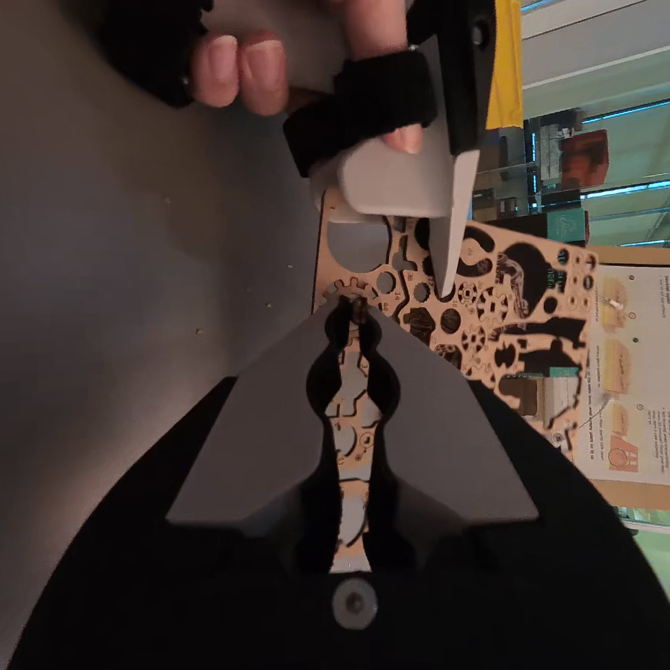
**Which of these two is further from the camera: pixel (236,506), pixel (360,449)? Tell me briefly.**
I'd go with pixel (360,449).

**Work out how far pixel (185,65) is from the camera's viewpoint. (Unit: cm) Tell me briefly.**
12.6 centimeters or so.

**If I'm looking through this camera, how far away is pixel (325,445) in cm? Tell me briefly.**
Close to 7.7 centimeters.

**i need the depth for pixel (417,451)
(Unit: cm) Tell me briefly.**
I'd say 7.5 centimeters.

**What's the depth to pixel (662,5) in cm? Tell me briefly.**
Roughly 246.2 centimeters from the viewpoint.

